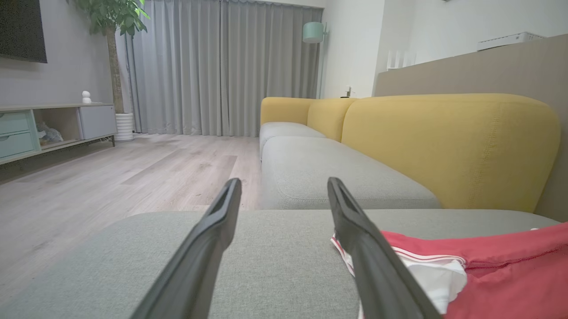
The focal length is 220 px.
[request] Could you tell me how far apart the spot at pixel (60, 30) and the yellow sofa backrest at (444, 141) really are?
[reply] about 3.26 metres
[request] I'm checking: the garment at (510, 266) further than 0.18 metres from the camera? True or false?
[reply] true
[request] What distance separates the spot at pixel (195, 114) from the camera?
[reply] about 3.46 metres
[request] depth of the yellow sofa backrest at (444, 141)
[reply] about 0.74 metres
